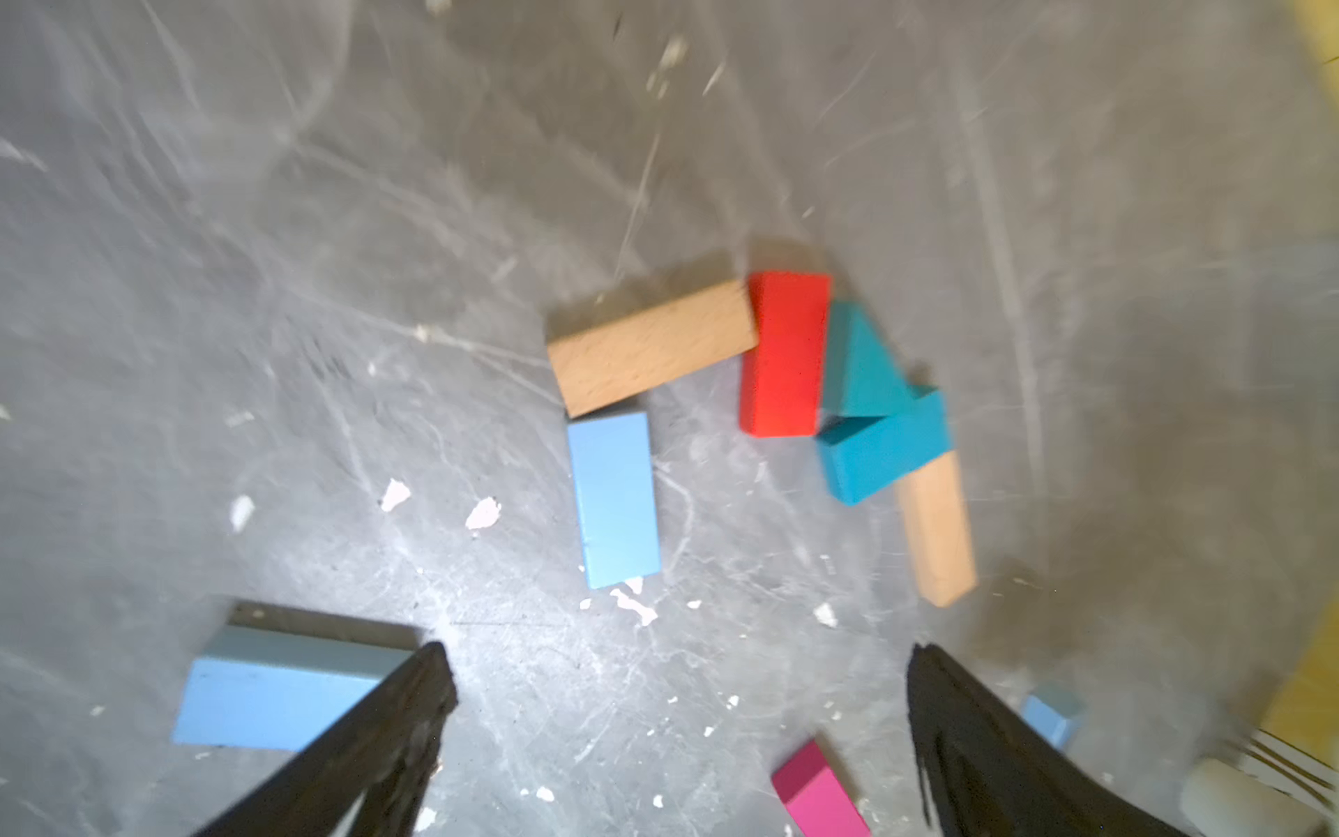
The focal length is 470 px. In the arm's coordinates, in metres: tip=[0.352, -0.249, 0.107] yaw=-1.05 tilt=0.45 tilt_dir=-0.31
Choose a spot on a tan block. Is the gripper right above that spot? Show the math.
Tan block: pixel (653, 349)
Where the gripper would land: (596, 520)
Gap right in the image ≈ 0.022 m
Gap up in the image ≈ 0.058 m
Image right, in the arm's axes = (cos(yaw), sin(yaw)) = (cos(-1.05), sin(-1.05)) = (0.498, -0.867)
Image up, in the arm's axes = (-sin(yaw), cos(yaw)) = (0.867, 0.498)
Move = gap right × image right + gap up × image up = 0.022 × (0.498, -0.867) + 0.058 × (0.867, 0.498) = (0.061, 0.010) m
Target = tip + move = (0.352, -0.249) + (0.061, 0.010) = (0.413, -0.239) m
Length of the move = √(0.061² + 0.010²) = 0.062 m
Lined up (within 0.02 m)? 0.062 ≥ 0.02, so no
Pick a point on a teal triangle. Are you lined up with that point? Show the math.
Teal triangle: pixel (865, 370)
Where the gripper would land: (596, 520)
Gap right in the image ≈ 0.101 m
Gap up in the image ≈ 0.049 m
Image right, in the arm's axes = (cos(yaw), sin(yaw)) = (cos(-1.05), sin(-1.05)) = (0.498, -0.867)
Image up, in the arm's axes = (-sin(yaw), cos(yaw)) = (0.867, 0.498)
Move = gap right × image right + gap up × image up = 0.101 × (0.498, -0.867) + 0.049 × (0.867, 0.498) = (0.093, -0.063) m
Target = tip + move = (0.352, -0.249) + (0.093, -0.063) = (0.445, -0.312) m
Length of the move = √(0.093² + (-0.063)²) = 0.112 m
Lined up (within 0.02 m)? 0.112 ≥ 0.02, so no
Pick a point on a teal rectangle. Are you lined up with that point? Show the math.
Teal rectangle: pixel (886, 449)
Where the gripper would land: (596, 520)
Gap right in the image ≈ 0.128 m
Gap up in the image ≈ 0.016 m
Image right, in the arm's axes = (cos(yaw), sin(yaw)) = (cos(-1.05), sin(-1.05)) = (0.498, -0.867)
Image up, in the arm's axes = (-sin(yaw), cos(yaw)) = (0.867, 0.498)
Move = gap right × image right + gap up × image up = 0.128 × (0.498, -0.867) + 0.016 × (0.867, 0.498) = (0.078, -0.103) m
Target = tip + move = (0.352, -0.249) + (0.078, -0.103) = (0.430, -0.352) m
Length of the move = √(0.078² + (-0.103)²) = 0.129 m
Lined up (within 0.02 m)? 0.129 ≥ 0.02, so no
